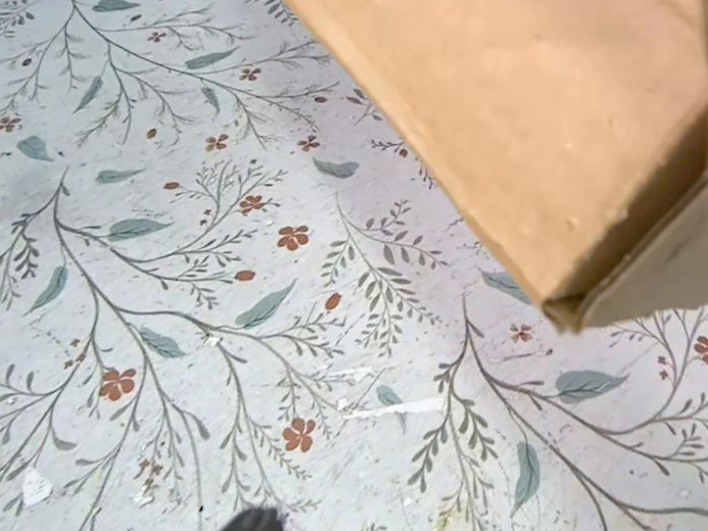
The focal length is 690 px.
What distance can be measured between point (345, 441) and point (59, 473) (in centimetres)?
11.2

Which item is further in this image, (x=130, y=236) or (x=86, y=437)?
(x=130, y=236)

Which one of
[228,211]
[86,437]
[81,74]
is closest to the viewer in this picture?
[86,437]

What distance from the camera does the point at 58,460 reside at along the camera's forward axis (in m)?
0.341

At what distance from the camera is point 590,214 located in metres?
0.090

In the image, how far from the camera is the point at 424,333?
0.334m

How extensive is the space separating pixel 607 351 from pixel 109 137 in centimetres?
31.9

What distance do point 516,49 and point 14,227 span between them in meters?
0.386

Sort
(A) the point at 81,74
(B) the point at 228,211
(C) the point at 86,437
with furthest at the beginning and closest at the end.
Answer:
(A) the point at 81,74 → (B) the point at 228,211 → (C) the point at 86,437

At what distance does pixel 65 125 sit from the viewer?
18.93 inches

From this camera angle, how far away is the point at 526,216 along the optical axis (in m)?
0.096

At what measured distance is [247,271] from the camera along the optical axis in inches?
14.95

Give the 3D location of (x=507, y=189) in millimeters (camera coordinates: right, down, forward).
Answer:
(22, -10, 98)

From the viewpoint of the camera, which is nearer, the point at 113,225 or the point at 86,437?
the point at 86,437

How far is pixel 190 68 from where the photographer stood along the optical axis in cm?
49.7

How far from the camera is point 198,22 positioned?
0.529 meters

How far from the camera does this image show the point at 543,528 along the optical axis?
0.271 m

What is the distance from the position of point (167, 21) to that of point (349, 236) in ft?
0.834

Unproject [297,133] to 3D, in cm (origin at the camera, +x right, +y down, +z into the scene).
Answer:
(-3.0, -7.6, 43.7)

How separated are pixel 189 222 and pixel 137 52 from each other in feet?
0.553

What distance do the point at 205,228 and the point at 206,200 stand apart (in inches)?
0.78

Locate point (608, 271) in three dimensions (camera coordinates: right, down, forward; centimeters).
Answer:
(3.6, 0.1, 9.3)

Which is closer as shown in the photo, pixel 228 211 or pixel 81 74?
pixel 228 211
